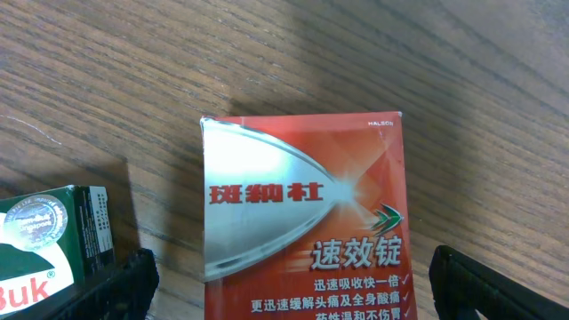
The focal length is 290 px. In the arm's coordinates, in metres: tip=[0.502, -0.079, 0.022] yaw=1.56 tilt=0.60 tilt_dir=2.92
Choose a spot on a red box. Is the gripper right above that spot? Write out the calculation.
Red box: at (302, 196)
Spot straight below the gripper: (283, 262)
Gap right in the picture ≈ 0.006 m
Gap up in the picture ≈ 0.022 m
Picture right, in the arm's axes = (cos(yaw), sin(yaw)) = (cos(1.56), sin(1.56)) = (0.011, 1.000)
Picture up, in the arm's axes = (-sin(yaw), cos(yaw)) = (-1.000, 0.011)
Move = gap right × picture right + gap up × picture up = 0.006 × (0.011, 1.000) + 0.022 × (-1.000, 0.011) = (-0.022, 0.006) m
Target = tip + move = (0.502, -0.079) + (-0.022, 0.006) = (0.480, -0.073) m
Distance to move = √((-0.022)² + 0.006²) = 0.023 m
Lined up (within 0.02 m)? 0.023 ≥ 0.02, so no
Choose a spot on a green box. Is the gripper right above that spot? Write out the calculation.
Green box: at (44, 236)
Spot straight below the gripper: (283, 262)
Gap right in the picture ≈ -0.076 m
Gap up in the picture ≈ 0.008 m
Picture right, in the arm's axes = (cos(yaw), sin(yaw)) = (cos(1.56), sin(1.56)) = (0.011, 1.000)
Picture up, in the arm's axes = (-sin(yaw), cos(yaw)) = (-1.000, 0.011)
Move = gap right × picture right + gap up × picture up = -0.076 × (0.011, 1.000) + 0.008 × (-1.000, 0.011) = (-0.009, -0.076) m
Target = tip + move = (0.502, -0.079) + (-0.009, -0.076) = (0.493, -0.155) m
Distance to move = √((-0.009)² + (-0.076)²) = 0.077 m
Lined up (within 0.02 m)? 0.077 ≥ 0.02, so no
